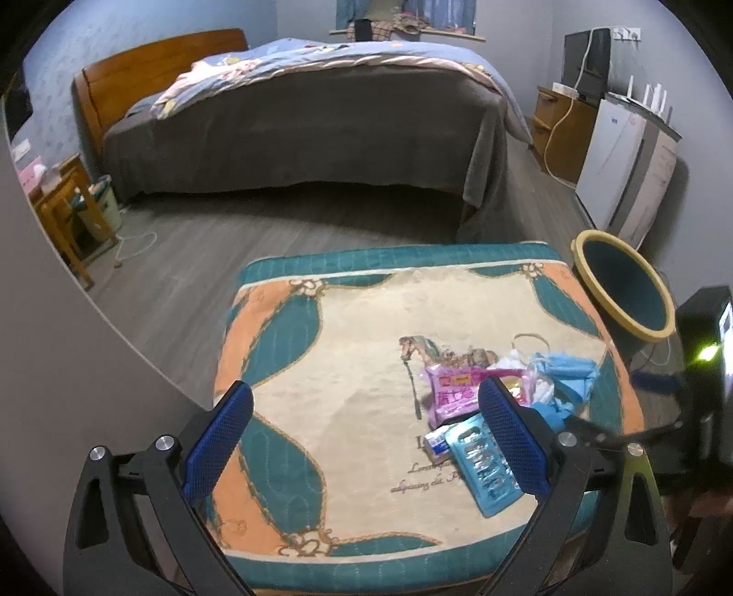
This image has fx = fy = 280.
- what's the real distance pixel x=319, y=508 to pixel x=564, y=501
Roughly is fine.
- 22 cm
- Checking: how far is pixel x=159, y=394 from pixel x=197, y=272? Roughly is fine.
- 61 cm
- depth of pixel x=233, y=503
Roughly is fine.
- 19 cm
